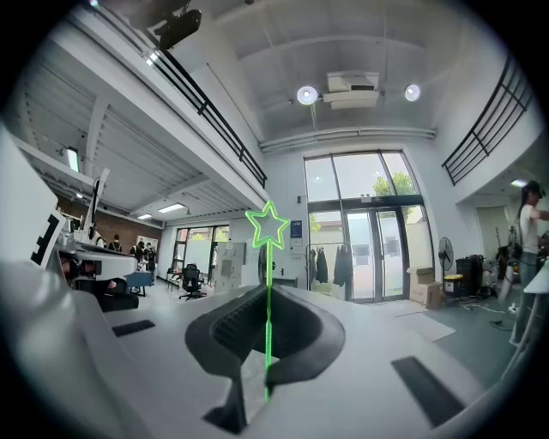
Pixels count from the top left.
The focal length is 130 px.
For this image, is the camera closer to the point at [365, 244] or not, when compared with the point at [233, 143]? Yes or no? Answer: No.
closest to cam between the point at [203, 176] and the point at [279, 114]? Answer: The point at [203, 176].
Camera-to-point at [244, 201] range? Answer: About 2.76 m.
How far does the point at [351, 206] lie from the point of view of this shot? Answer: About 3.17 m.
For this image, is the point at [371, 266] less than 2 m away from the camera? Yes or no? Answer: No.
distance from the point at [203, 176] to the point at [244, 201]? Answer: About 0.98 m.
